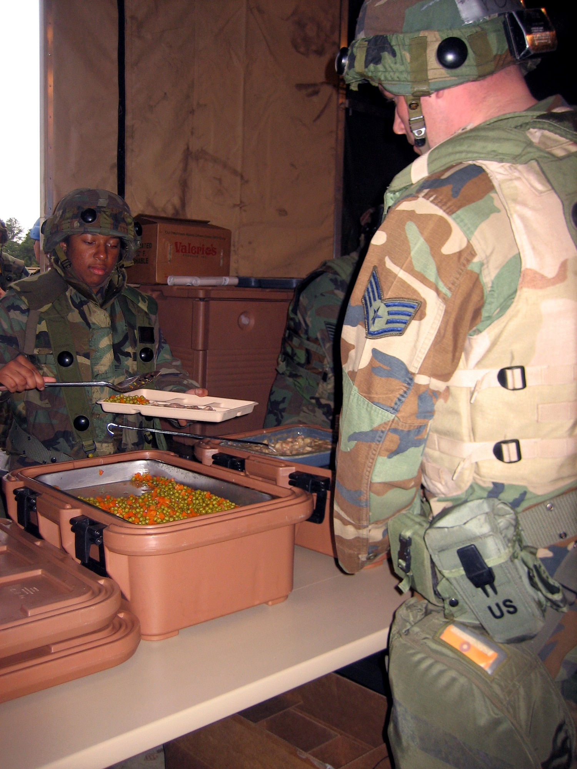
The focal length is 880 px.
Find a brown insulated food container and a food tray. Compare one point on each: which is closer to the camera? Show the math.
Brown insulated food container: at (225, 342), depth ≈ 223.9 cm
Food tray: at (185, 400), depth ≈ 186.7 cm
Comparison: 186.7 < 223.9
Closer to the camera: food tray
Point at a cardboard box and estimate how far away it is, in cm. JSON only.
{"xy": [179, 249], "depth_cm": 250.3}
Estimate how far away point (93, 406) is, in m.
2.139
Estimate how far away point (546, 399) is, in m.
1.197
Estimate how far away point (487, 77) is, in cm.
126.9
